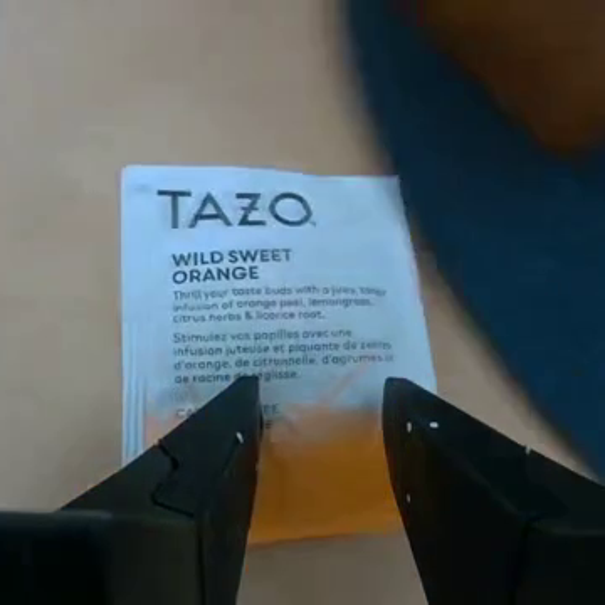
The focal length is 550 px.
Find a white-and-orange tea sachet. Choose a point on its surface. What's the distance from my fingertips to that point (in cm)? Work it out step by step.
Where the fingertips would meet: pixel (304, 403), depth: about 11.0 cm
White-and-orange tea sachet: pixel (274, 288), depth: about 12.5 cm
Forward = object depth - fingertip depth = 12.5 - 11.0 = 1.5 cm
Right of the fingertips: about -0.5 cm
Down from the fingertips: about -2.4 cm
Distance = sqrt(forward^2 + right^2 + down^2) = sqrt(1.5^2 + (-0.5)^2 + (-2.4)^2) = 2.9 cm
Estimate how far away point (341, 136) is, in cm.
13.7
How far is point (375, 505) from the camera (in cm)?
11.3
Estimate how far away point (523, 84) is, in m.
0.14
